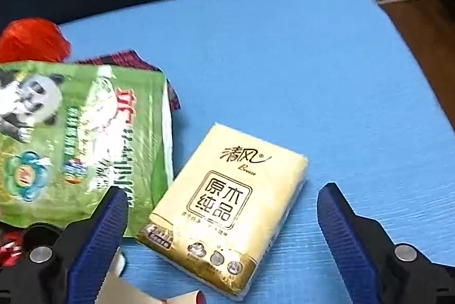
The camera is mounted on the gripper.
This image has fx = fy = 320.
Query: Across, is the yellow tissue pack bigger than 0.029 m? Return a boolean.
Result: True
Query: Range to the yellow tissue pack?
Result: 0.13 m.
